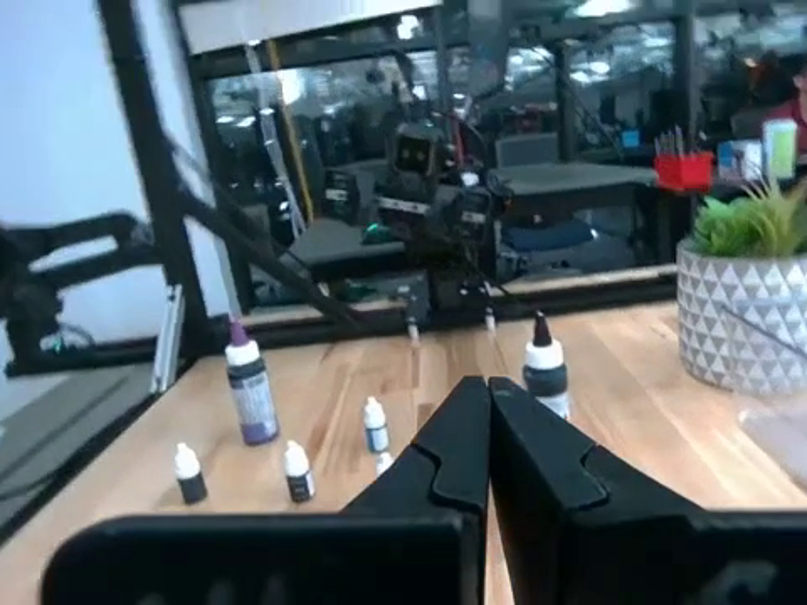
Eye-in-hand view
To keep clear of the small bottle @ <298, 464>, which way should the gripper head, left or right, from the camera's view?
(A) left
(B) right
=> B
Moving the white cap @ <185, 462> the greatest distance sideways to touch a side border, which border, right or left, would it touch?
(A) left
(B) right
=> B
